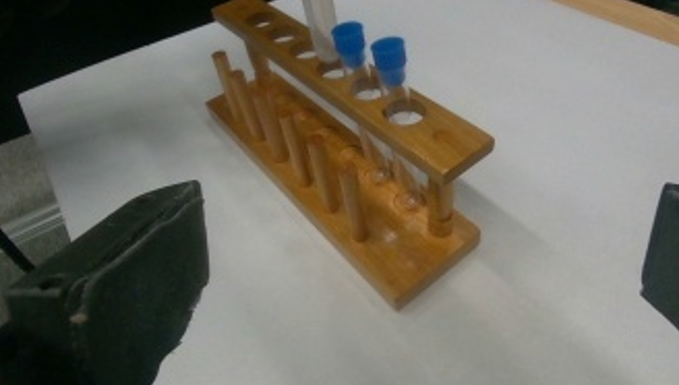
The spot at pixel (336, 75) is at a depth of 264 mm.
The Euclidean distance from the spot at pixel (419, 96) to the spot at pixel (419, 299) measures 112 mm.
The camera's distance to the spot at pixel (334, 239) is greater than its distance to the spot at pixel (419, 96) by 36 mm.
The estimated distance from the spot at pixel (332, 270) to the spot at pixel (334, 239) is 18 mm.
